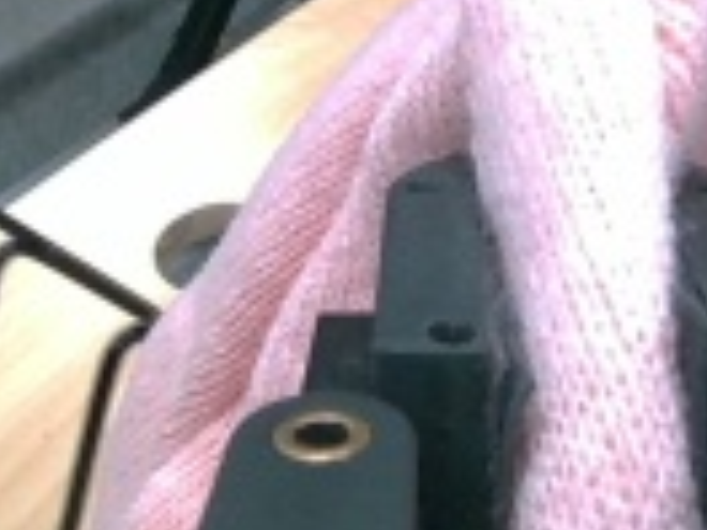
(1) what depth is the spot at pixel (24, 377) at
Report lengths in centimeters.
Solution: 41.0 cm
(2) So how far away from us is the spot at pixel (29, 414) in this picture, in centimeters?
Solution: 39.9 cm
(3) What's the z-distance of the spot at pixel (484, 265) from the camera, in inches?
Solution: 3.7 in
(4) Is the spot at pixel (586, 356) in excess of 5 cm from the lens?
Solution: Yes
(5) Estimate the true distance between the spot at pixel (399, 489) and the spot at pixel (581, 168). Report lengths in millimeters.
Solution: 35 mm
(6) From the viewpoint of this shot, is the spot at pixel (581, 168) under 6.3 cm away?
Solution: No
